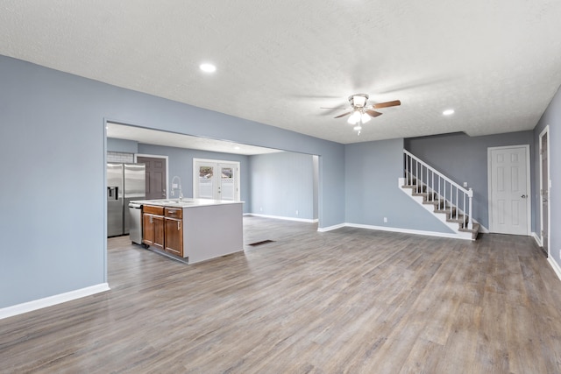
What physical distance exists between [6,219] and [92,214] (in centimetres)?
71

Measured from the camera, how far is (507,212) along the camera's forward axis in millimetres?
6508

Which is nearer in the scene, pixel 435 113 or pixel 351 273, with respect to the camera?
pixel 351 273

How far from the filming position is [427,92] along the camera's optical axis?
364 centimetres

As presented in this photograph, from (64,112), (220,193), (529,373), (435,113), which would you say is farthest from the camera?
(220,193)

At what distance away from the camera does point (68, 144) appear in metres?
2.99

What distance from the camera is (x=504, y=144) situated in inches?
257

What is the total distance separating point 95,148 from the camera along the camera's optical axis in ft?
10.5

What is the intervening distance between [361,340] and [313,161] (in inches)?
274

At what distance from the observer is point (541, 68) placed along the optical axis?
9.49 feet

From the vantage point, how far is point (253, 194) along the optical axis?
10.8 meters

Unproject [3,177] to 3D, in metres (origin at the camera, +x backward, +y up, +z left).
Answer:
(-2.59, 0.09, 2.67)

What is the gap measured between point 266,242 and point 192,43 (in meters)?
4.33

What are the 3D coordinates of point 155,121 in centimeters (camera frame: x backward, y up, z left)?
(-372, 91, 172)

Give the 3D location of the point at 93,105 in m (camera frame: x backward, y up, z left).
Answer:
(-3.18, 0.96, 2.21)

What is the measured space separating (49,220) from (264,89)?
2845 millimetres

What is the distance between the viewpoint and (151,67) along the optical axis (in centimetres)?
287

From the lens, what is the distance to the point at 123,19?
203 cm

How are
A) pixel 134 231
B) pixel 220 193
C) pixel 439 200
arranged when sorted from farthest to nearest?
pixel 220 193 > pixel 439 200 > pixel 134 231

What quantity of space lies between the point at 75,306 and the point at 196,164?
6.93 m

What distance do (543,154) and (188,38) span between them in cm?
596

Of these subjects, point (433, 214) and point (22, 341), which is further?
point (433, 214)

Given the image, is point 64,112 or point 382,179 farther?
point 382,179
